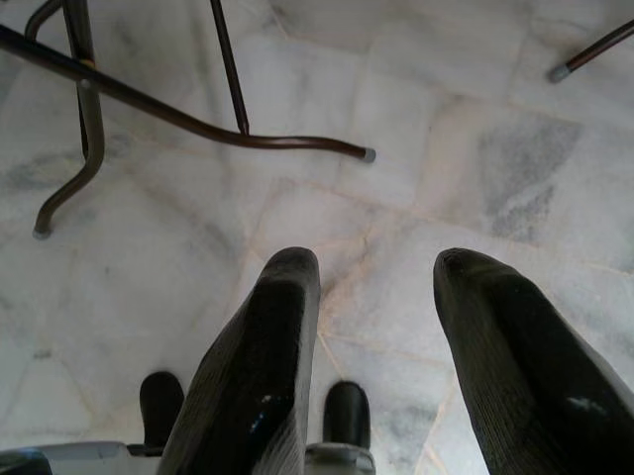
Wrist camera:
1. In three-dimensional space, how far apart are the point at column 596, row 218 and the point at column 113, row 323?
851 mm
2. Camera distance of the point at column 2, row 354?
705 mm
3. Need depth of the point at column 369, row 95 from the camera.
784 mm
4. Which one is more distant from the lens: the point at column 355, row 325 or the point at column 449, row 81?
the point at column 449, row 81
